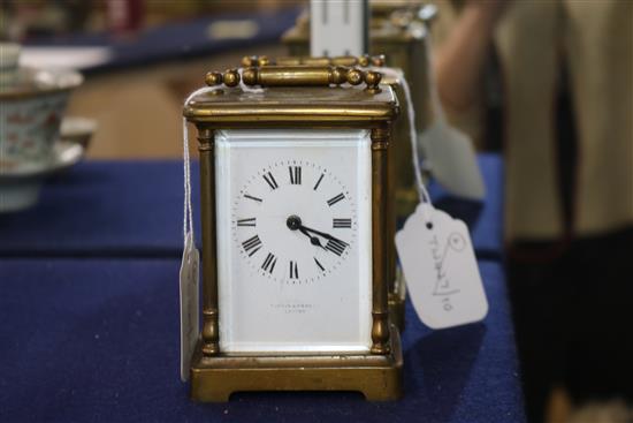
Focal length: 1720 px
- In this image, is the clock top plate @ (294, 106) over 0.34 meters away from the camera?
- Yep.
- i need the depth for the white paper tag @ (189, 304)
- 0.712 meters.
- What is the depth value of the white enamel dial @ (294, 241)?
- 0.695 meters.
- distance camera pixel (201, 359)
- 0.698 meters.
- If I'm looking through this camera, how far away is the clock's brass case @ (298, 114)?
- 0.677 meters.
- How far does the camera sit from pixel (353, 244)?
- 0.697 meters.
